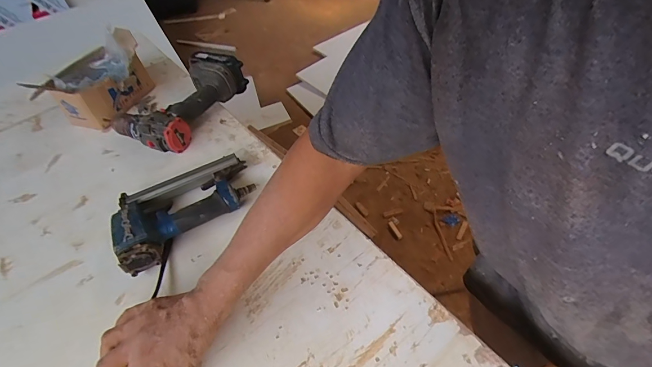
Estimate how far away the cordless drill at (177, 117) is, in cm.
68.7
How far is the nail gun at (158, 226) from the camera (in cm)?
52.4
